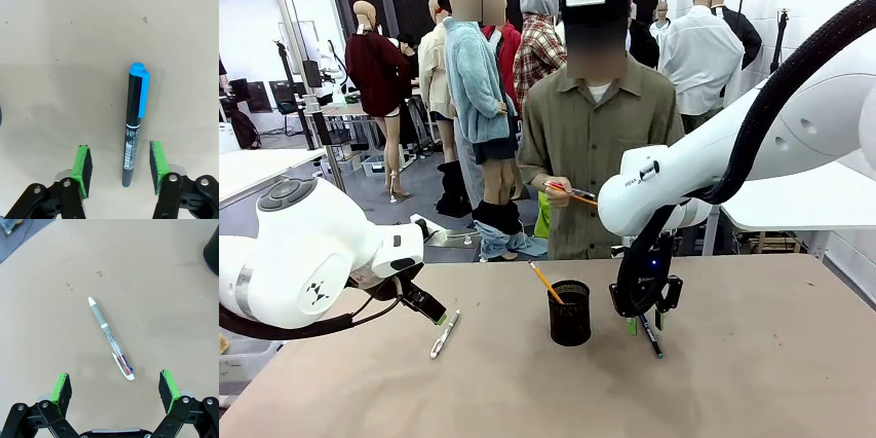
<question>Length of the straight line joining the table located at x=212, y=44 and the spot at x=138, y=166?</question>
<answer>13.0 centimetres.</answer>
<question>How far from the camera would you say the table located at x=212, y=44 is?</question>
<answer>10.7 centimetres.</answer>
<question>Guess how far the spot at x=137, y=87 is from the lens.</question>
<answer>11.9 centimetres.</answer>
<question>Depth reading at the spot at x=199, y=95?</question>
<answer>13.0 centimetres.</answer>
